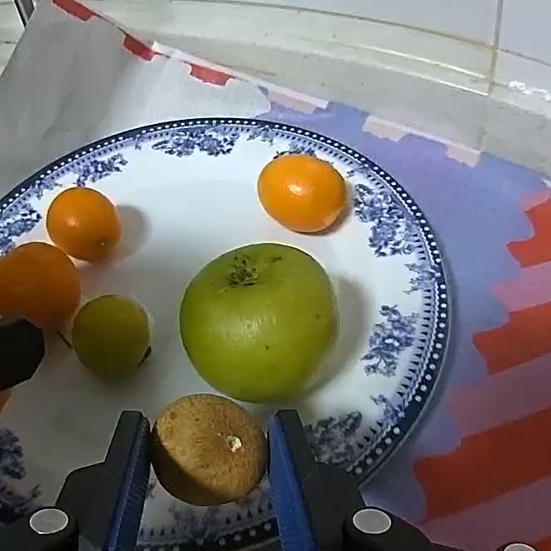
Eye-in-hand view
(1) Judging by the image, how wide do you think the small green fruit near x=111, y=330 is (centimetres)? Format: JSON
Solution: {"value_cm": 2.7}
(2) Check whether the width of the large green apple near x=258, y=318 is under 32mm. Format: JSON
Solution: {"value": false}
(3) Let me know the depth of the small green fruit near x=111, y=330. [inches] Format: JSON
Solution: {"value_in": 6.6}
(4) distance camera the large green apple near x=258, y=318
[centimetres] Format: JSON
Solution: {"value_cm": 13.9}
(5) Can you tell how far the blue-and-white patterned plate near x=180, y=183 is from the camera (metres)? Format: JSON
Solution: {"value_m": 0.245}
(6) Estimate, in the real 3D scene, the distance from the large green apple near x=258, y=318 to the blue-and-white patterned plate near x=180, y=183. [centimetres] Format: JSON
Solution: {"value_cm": 12.5}
